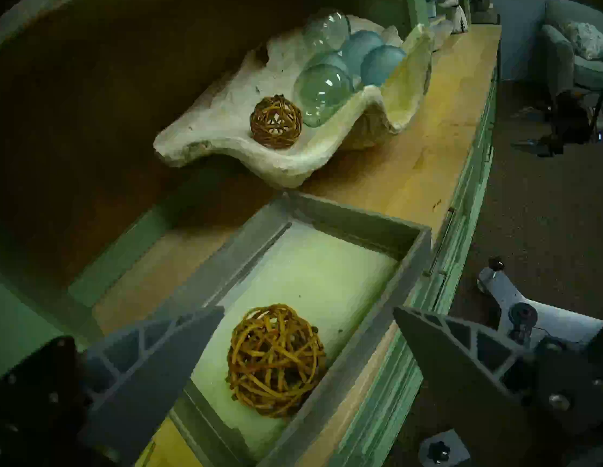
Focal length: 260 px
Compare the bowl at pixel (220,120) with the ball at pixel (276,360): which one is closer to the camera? The ball.
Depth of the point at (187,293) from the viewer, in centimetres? 30.0 cm.
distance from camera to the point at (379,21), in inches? 23.5 in.
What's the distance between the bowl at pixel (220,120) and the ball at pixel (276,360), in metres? 0.361 m.
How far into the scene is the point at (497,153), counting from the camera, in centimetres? 151.2 cm.
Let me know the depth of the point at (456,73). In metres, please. 0.632 m.
